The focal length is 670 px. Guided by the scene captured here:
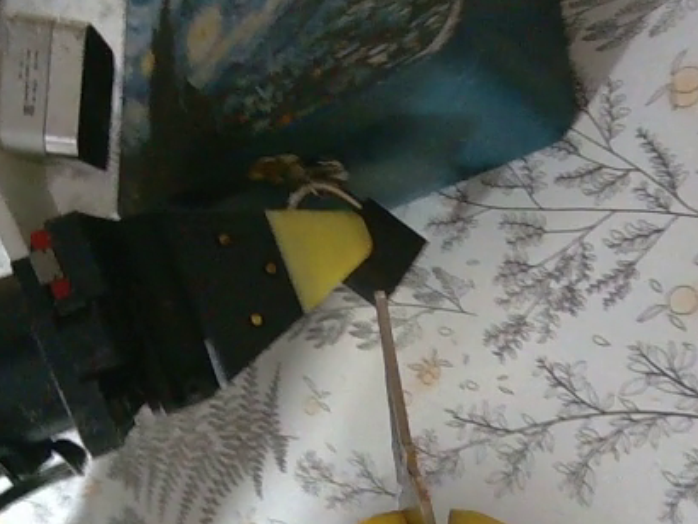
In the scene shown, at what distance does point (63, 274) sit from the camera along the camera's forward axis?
191 mm

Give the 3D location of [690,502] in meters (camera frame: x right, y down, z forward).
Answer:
(0.095, 0.067, 0.172)

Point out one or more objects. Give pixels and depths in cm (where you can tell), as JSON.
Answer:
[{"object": "tiny padlock", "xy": [315, 194], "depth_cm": 24.0}, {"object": "box", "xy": [327, 28], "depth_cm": 20.6}, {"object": "key", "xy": [395, 397]}]

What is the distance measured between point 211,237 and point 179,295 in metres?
0.02

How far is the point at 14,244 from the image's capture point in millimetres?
208

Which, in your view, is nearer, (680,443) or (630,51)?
(680,443)

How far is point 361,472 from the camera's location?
258 millimetres

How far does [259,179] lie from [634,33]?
135 millimetres

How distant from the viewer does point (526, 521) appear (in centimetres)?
20.5

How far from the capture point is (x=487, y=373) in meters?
0.23

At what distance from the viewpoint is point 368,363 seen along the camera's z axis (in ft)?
0.88

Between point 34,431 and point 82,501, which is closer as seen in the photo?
point 34,431

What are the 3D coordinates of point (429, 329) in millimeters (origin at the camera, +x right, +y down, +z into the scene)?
(31, 26, 250)

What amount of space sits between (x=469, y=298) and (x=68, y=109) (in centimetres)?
14.2

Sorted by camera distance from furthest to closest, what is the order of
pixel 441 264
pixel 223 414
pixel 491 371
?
pixel 223 414 → pixel 441 264 → pixel 491 371

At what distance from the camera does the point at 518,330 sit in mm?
223

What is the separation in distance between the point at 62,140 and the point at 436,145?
11.3 centimetres

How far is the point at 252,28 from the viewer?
0.776 ft
